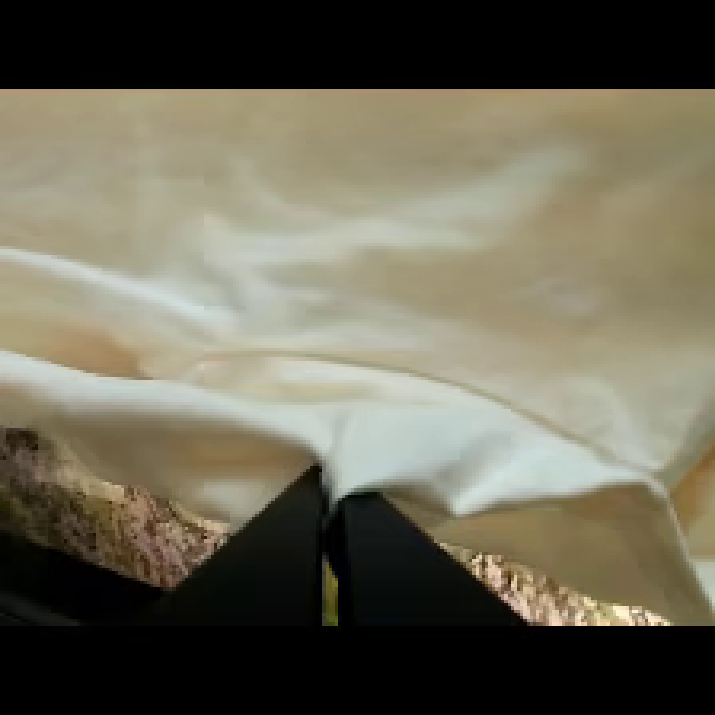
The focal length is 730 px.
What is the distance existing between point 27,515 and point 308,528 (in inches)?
15.71

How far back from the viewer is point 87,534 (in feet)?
1.50

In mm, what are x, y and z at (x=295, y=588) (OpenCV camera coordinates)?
(-2, 29, 110)

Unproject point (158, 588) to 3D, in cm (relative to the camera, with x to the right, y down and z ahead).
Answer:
(-9.1, 11.4, 43.4)

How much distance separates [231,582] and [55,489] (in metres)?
0.39

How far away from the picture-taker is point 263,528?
130 mm

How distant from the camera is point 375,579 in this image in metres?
0.11

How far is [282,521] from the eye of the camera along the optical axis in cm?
13.3

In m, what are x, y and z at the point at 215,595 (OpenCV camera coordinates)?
(-0.014, 0.029, 0.105)

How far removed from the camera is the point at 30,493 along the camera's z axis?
0.48 meters

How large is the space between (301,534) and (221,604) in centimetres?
2.8

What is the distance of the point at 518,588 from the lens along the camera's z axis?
1.074 ft

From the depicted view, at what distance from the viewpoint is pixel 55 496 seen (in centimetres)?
46.5

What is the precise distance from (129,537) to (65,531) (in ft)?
0.17

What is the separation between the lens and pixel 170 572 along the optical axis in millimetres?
427

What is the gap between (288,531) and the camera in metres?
0.13
